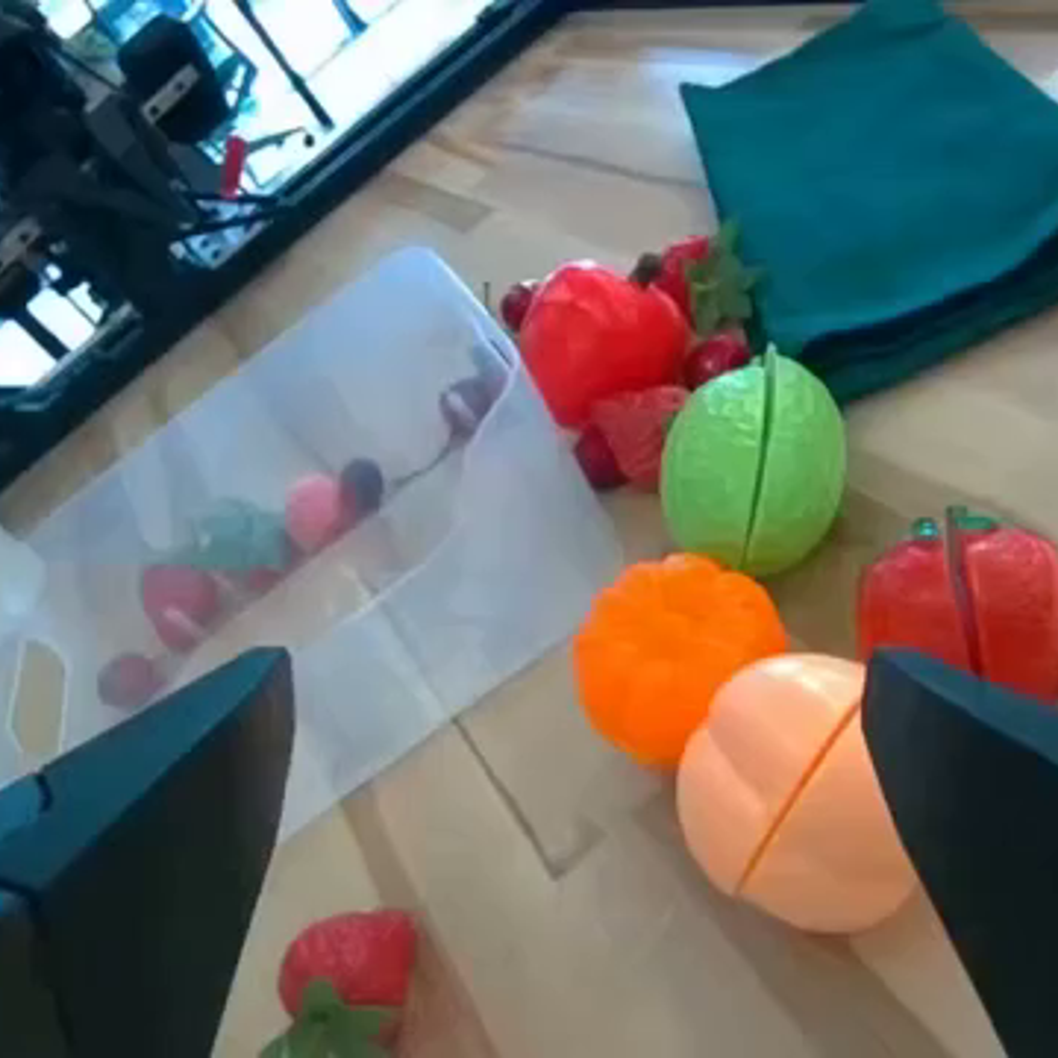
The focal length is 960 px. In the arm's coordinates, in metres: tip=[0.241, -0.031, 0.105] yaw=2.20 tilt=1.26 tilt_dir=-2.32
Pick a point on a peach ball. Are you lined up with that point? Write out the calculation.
Peach ball: pixel (800, 792)
Going straight down, the gripper lands at: (907, 1034)
Error right in the image ≈ 0.001 m
Error up in the image ≈ 0.027 m
Image right, in the arm's axes = (cos(yaw), sin(yaw)) = (cos(2.20), sin(2.20)) = (-0.589, 0.808)
Image up, in the arm's axes = (-sin(yaw), cos(yaw)) = (-0.808, -0.589)
Move = error right * image right + error up * image up = 0.001 * (-0.589, 0.808) + 0.027 * (-0.808, -0.589) = (-0.022, -0.015) m
Target = tip + move = (0.241, -0.031) + (-0.022, -0.015) = (0.219, -0.046) m
Distance to move = sqrt((-0.022)^2 + (-0.015)^2) = 0.027 m
Lined up (within 0.02 m)? 0.027 >= 0.02, so no
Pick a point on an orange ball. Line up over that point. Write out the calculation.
Orange ball: pixel (674, 653)
Going straight down, the gripper lands at: (907, 1034)
Error right in the image ≈ -0.022 m
Error up in the image ≈ 0.078 m
Image right, in the arm's axes = (cos(yaw), sin(yaw)) = (cos(2.20), sin(2.20)) = (-0.589, 0.808)
Image up, in the arm's axes = (-sin(yaw), cos(yaw)) = (-0.808, -0.589)
Move = error right * image right + error up * image up = -0.022 * (-0.589, 0.808) + 0.078 * (-0.808, -0.589) = (-0.050, -0.064) m
Target = tip + move = (0.241, -0.031) + (-0.050, -0.064) = (0.191, -0.095) m
Distance to move = sqrt((-0.050)^2 + (-0.064)^2) = 0.081 m
Lined up before moving (within 0.02 m)? 0.081 >= 0.02, so no
